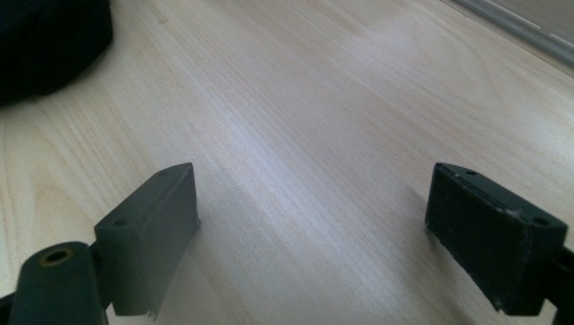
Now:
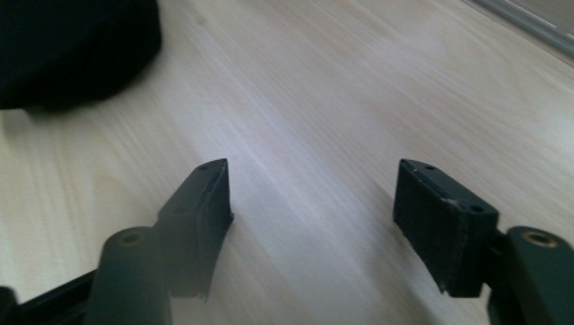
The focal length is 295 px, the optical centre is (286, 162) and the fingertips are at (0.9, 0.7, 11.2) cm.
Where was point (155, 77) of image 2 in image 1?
[107, 77]
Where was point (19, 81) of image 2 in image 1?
out of view
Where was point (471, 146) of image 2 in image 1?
[442, 145]
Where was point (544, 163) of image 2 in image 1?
[517, 160]
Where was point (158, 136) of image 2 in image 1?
[108, 139]
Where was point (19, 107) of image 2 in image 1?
out of view
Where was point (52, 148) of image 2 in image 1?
out of view
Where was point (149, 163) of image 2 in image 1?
[97, 169]
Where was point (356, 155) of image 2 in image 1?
[321, 156]
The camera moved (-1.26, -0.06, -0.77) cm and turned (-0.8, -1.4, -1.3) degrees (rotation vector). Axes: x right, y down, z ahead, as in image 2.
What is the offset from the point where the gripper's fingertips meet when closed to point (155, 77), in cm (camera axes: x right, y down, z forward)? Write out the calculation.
Same point in image 1: (107, 77)
Lens distortion: small
Corrected for the turn = (107, 77) rotated by (0.8, 1.4, 1.3) degrees = (118, 70)
Disparity in x = 118 - 155 = -37 px
Pixels from centre = 118 - 286 = -168 px
Depth = (focal length × move right - pixels from centre × move ahead) / disparity = (295 × (-1.26) - (-168) × (-0.77)) / (-37) = (-371.7 - 129.36) / (-37) = -501.06 / (-37) = 13.5 cm
Right of the camera = (x - centre x) × depth / focal length = (155 - 286) × 13.5 / 295 = -6.0 cm
Down from the camera = (y - centre y) × depth / focal length = (77 - 162) × 13.5 / 295 = -3.9 cm
From the fingertips = (right, down, depth) - fingertips = (-6.0, -3.9, 13.5) - (0.9, 0.7, 11.2) = (-6.9, -4.6, 2.3) cm
Would closing now pinch that exact spot? no
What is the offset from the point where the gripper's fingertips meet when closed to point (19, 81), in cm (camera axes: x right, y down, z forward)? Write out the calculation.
Same point in image 1: out of view, so can't triangulate
Estimated depth ≈ 12.0 cm
Right of the camera = (x - centre x) × depth / focal length = (19 - 286) × 12.0 / 295 = -10.9 cm
Down from the camera = (y - centre y) × depth / focal length = (81 - 162) × 12.0 / 295 = -3.3 cm
From the fingertips = (right, down, depth) - fingertips = (-10.9, -3.3, 12.0) - (0.9, 0.7, 11.2) = (-11.8, -4.0, 0.8) cm
Would closing now pinch that exact spot? no
